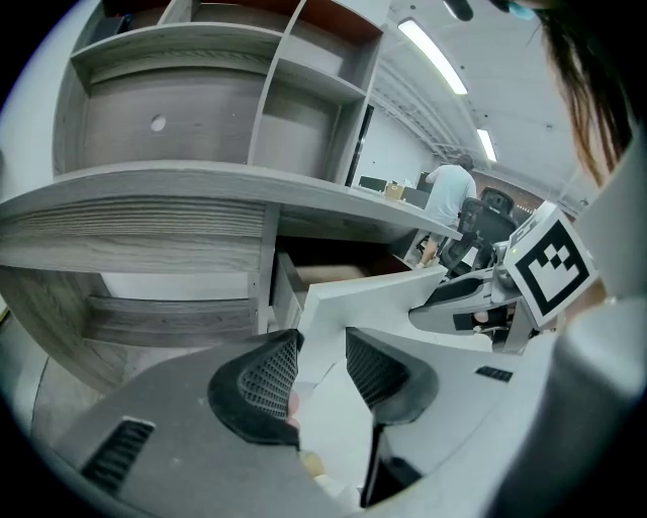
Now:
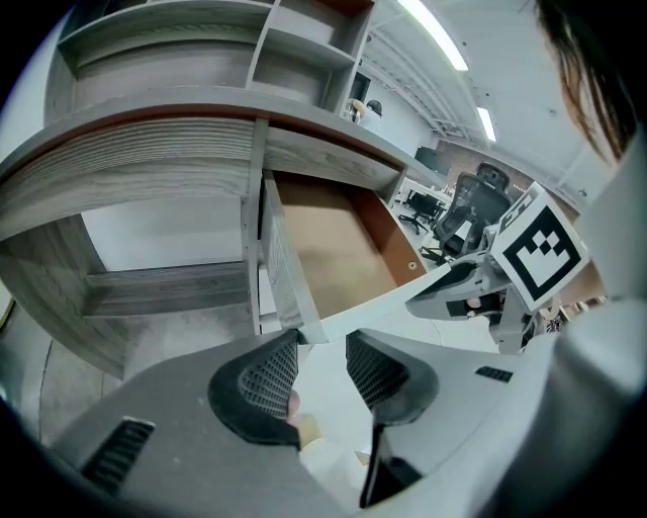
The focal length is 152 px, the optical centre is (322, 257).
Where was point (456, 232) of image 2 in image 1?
[462, 258]
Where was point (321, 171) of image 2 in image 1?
[338, 235]
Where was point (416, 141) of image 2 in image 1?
[418, 166]
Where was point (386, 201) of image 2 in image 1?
[402, 257]
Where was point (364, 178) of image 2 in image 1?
[380, 236]
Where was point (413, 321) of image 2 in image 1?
hidden
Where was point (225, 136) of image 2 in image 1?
[231, 211]
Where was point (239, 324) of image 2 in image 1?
hidden
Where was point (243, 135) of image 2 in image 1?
[252, 209]
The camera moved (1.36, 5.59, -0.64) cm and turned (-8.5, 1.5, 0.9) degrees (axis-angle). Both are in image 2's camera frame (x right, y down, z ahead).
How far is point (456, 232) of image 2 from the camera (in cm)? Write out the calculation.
Match in image 1: (462, 258)
Lens distortion: too large to triangulate
Depth by eye: about 107.3 cm
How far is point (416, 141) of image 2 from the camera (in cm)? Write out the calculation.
Match in image 1: (418, 166)
Lens distortion: too large to triangulate
Depth by eye: about 337.9 cm
